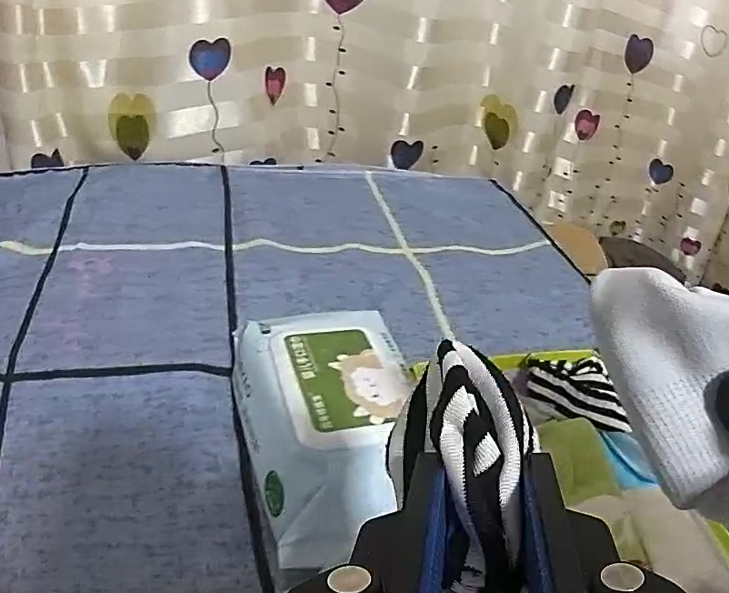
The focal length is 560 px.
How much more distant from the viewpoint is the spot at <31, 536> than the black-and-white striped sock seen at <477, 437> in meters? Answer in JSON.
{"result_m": 0.131}
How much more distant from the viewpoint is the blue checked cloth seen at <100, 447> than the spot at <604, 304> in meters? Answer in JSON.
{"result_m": 0.159}
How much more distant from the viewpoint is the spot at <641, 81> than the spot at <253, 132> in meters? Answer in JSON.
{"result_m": 0.134}
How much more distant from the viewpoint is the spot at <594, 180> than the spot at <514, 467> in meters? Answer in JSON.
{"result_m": 0.761}
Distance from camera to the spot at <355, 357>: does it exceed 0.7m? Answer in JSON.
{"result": false}
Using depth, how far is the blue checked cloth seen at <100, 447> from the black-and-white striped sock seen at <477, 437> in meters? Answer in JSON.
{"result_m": 0.270}
